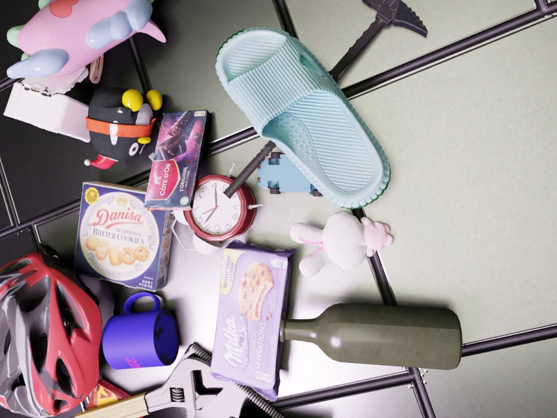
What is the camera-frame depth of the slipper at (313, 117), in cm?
64.4
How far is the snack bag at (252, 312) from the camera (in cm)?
72.4
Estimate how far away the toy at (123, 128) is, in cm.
77.0
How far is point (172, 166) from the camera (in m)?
0.737
